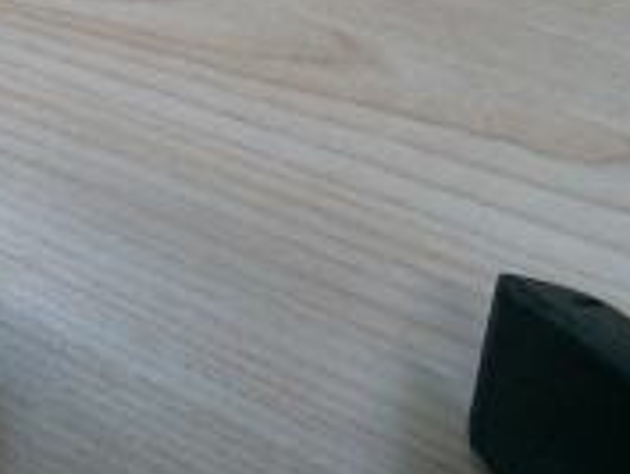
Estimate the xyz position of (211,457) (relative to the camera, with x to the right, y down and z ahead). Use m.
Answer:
(-0.013, 0.029, 0.100)

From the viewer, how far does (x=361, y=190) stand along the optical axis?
128 mm

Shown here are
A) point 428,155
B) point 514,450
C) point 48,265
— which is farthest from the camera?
point 428,155

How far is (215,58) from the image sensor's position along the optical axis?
5.46 inches

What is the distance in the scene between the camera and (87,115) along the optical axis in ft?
0.42

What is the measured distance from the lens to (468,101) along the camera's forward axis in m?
0.14

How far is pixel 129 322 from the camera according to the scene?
0.11m

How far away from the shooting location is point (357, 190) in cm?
12.8

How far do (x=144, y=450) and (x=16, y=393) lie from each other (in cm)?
1.9

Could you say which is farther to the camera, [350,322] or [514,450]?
[350,322]

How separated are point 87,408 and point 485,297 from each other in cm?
6.0

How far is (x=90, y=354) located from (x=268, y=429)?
2.7cm

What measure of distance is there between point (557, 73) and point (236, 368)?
3.20 inches

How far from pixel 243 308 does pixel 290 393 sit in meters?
0.01

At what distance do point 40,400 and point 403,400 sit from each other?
5.0cm

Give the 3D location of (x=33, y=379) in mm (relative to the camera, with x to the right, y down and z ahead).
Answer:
(-38, 20, 100)

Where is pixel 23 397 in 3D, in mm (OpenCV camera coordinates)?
(-39, 22, 99)

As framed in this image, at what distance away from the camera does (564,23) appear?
0.16 metres

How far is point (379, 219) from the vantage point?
126 millimetres

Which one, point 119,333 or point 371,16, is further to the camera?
point 371,16

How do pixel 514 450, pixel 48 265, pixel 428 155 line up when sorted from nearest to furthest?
pixel 514 450 → pixel 48 265 → pixel 428 155

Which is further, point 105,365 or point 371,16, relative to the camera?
point 371,16

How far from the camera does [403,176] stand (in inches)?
5.17
